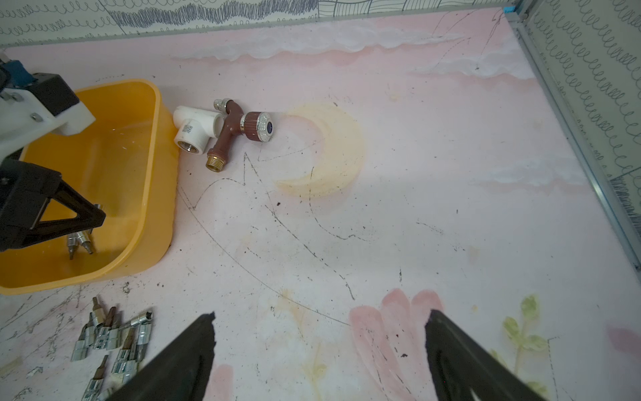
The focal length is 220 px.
1. How far left or right of the fingertips is the tap seen at (x=229, y=128) in metres? Use a full sentence.
The left/right gap between the gripper fingers and the tap seen at (x=229, y=128) measures 0.128 metres to the left.
2. How far does the hand need to go straight ahead to be even with the tap seen at (x=229, y=128) in metres? Use a full sentence.
The forward offset of the tap seen at (x=229, y=128) from the gripper's fingertips along the approach axis is 0.261 metres.
